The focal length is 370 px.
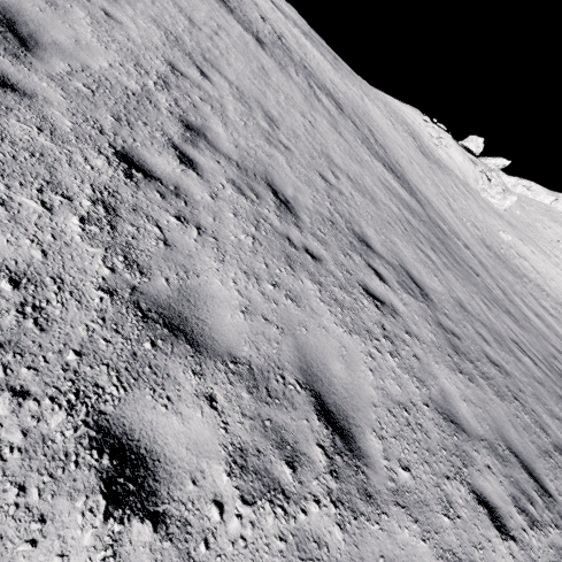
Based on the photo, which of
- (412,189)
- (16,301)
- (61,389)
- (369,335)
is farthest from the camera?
(412,189)

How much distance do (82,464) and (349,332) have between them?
3443 mm

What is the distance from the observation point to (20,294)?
2474mm

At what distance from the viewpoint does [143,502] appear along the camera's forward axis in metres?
2.13

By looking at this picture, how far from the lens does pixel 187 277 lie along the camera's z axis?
3576 millimetres

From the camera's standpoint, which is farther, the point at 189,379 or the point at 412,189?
the point at 412,189

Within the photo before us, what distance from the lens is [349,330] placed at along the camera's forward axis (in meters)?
4.91

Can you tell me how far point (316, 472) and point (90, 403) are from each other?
1.78 meters

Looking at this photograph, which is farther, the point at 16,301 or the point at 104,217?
the point at 104,217

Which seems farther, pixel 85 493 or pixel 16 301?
pixel 16 301

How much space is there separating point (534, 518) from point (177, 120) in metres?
7.56

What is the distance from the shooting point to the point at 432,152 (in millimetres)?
40560

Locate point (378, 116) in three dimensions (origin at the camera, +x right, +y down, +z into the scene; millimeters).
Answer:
(8599, -14402, 31099)

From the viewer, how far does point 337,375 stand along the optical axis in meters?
4.05

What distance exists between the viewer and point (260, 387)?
322 cm

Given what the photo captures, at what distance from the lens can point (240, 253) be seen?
445 centimetres

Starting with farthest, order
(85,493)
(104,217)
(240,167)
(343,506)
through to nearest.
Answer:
(240,167)
(104,217)
(343,506)
(85,493)

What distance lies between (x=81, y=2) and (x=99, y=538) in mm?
7849

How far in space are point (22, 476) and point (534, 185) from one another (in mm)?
86208

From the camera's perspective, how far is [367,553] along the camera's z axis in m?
2.80

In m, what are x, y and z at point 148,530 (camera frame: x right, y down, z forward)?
(-0.70, 1.33, 2.07)

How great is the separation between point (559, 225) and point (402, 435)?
68.2 m

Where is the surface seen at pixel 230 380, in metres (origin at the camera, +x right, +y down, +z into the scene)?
(-0.40, 0.81, 3.07)
